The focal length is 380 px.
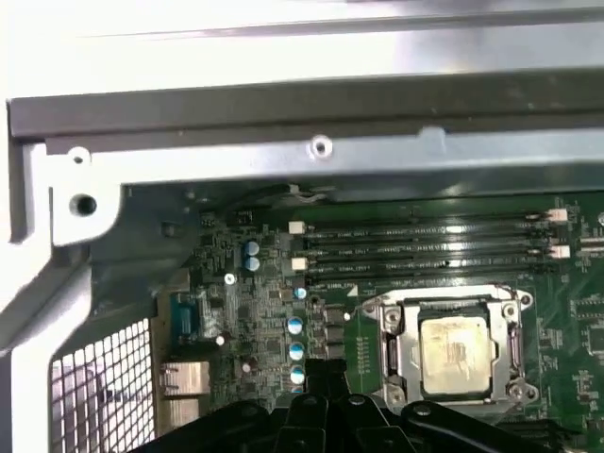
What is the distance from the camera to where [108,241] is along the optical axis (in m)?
0.10

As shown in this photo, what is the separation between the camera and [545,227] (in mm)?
215

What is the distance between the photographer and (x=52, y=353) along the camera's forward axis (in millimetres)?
92

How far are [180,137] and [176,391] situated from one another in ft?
0.53

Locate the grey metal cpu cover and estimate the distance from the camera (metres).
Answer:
(403,352), 0.216 metres

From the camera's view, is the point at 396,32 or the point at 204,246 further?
the point at 396,32

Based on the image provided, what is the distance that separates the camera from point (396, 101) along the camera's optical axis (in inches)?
2.97

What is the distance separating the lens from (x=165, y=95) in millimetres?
75

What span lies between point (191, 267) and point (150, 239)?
9.8 cm

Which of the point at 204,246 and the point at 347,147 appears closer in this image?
the point at 347,147

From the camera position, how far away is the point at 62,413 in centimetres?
11.7

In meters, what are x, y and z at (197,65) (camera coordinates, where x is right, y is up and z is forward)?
(-0.069, 0.111, 0.251)

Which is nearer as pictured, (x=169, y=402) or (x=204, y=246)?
(x=169, y=402)

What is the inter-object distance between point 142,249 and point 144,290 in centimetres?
2.9

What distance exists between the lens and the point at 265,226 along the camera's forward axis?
22.4 centimetres

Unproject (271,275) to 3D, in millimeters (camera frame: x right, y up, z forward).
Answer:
(-17, -26, 223)

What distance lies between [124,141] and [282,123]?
0.03 m

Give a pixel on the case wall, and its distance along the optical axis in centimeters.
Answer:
(284, 124), 7.6 centimeters

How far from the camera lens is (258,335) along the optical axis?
8.75 inches
